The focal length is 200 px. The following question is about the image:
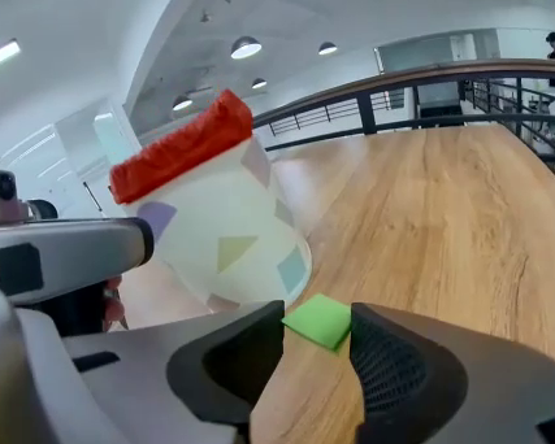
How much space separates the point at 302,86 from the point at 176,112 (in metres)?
4.390

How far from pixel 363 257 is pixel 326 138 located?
96.7 cm

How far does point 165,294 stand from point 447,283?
1.608 ft

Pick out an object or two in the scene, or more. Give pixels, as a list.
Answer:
- green block (320, 322)

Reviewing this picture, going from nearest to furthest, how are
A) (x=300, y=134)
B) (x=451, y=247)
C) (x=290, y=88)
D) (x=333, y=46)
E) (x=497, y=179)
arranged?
1. (x=451, y=247)
2. (x=497, y=179)
3. (x=333, y=46)
4. (x=290, y=88)
5. (x=300, y=134)

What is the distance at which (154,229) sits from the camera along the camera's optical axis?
0.577 ft

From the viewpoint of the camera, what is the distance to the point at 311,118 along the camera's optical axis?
7007 mm

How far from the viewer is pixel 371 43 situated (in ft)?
13.566

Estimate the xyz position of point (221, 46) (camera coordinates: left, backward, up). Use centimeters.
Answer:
(171.5, -414.6, 458.8)

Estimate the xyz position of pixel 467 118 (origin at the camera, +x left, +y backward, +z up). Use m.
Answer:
(-0.792, -0.527, 0.448)

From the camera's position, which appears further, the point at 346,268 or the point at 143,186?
the point at 346,268

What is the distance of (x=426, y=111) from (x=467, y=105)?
116.8 cm

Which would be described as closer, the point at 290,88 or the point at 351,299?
the point at 351,299

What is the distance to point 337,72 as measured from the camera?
5364 millimetres

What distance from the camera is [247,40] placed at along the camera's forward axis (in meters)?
2.437

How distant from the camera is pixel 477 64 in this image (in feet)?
1.203

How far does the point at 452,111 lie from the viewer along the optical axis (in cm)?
343.2

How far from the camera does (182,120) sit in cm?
561.6
